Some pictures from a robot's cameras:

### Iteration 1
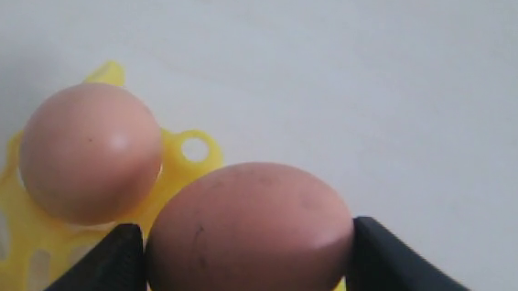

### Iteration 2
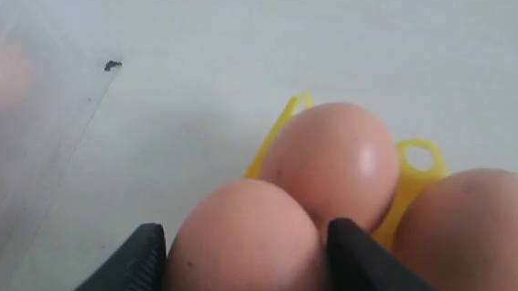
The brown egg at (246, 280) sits 9 cm from the camera.
